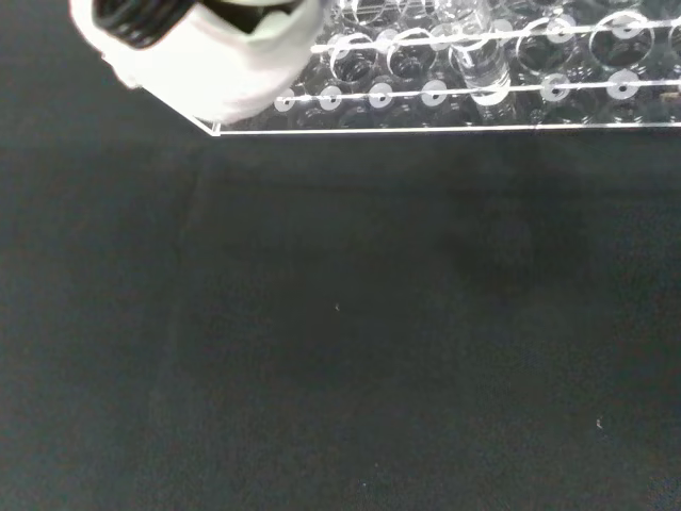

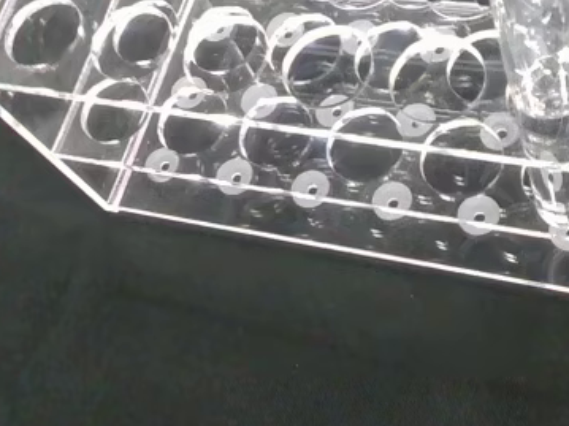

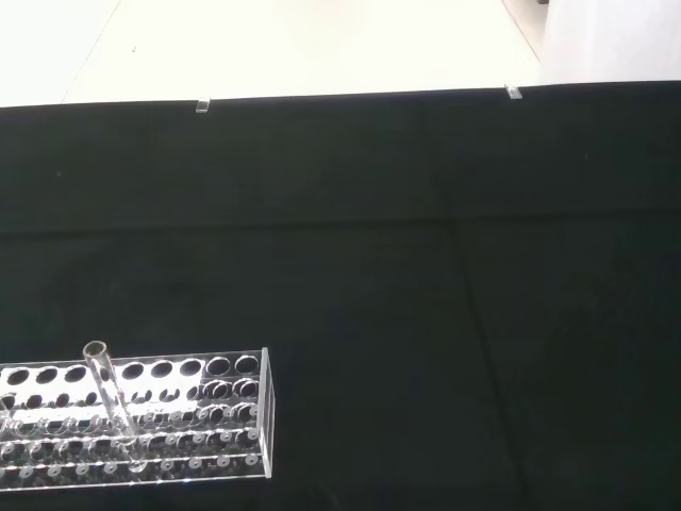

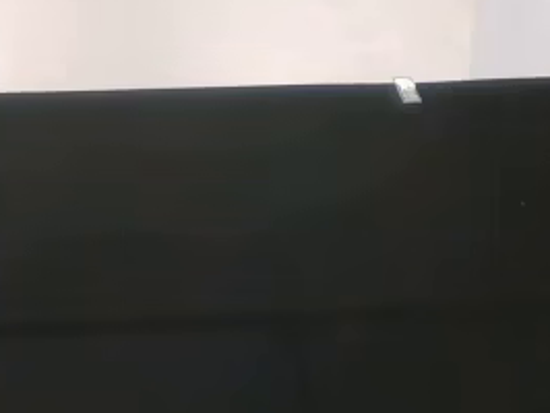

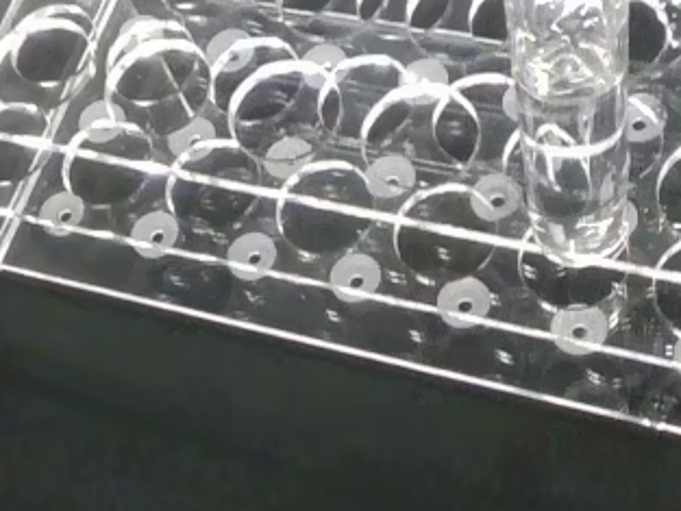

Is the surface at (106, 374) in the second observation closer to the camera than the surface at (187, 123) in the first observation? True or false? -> true
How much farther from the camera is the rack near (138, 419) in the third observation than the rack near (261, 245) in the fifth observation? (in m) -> 0.253
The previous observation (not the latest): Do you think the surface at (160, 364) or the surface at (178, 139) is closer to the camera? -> surface at (160, 364)
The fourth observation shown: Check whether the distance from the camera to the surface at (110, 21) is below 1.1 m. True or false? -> false
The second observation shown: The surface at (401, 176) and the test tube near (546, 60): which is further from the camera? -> surface at (401, 176)
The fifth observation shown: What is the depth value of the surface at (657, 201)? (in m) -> 0.231
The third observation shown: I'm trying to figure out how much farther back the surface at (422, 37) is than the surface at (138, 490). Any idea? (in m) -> 2.252
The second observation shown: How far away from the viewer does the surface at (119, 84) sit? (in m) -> 0.245
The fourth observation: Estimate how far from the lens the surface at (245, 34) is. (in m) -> 2.699
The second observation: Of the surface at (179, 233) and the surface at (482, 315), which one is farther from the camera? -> surface at (179, 233)
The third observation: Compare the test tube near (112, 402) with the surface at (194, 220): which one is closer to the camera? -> test tube near (112, 402)
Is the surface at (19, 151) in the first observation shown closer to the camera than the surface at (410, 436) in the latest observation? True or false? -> false
